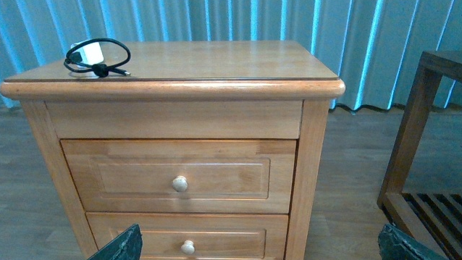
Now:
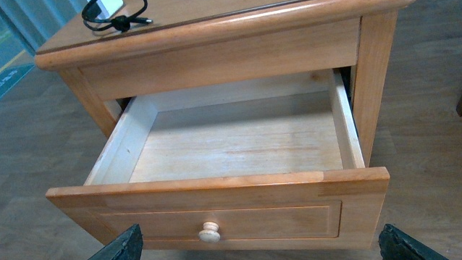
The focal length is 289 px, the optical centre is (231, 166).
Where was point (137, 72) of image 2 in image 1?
[104, 115]
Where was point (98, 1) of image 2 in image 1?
[80, 49]
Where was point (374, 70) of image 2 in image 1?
[312, 145]
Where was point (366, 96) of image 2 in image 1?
[306, 167]
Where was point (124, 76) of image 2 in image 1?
[90, 117]
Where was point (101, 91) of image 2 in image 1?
[61, 128]
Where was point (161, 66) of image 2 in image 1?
[128, 113]
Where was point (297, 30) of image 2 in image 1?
[253, 102]
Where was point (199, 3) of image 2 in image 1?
[173, 70]
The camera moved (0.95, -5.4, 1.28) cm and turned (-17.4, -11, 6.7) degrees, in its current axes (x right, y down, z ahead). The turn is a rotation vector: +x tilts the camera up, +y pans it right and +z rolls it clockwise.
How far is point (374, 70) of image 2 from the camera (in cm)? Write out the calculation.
Match in image 1: (312, 145)
Lens distortion: small
Without the rotation = (312, 145) rotated by (17.4, 11, -6.7) degrees = (377, 31)
Shift in y = 31 − 70 = -39 px
Pixels from centre = 31 − 166 = -135 px
Depth = (focal length × move down − pixels from centre × move ahead) ÷ shift = (289 × (-5.4) − (-135) × 1.28) ÷ (-39) = (-1560.6 − (-172.8)) ÷ (-39) = -1387.8 ÷ (-39) = 35.6 cm
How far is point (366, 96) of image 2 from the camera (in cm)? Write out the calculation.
Match in image 1: (306, 167)
Lens distortion: small
Without the rotation = (306, 167) rotated by (17.4, 11, -6.7) degrees = (369, 59)
Shift in y = 59 − 96 = -37 px
Pixels from centre = 59 − 166 = -107 px
Depth = (focal length × move down − pixels from centre × move ahead) ÷ shift = (289 × (-5.4) − (-107) × 1.28) ÷ (-37) = (-1560.6 − (-136.96)) ÷ (-37) = -1423.64 ÷ (-37) = 38.5 cm
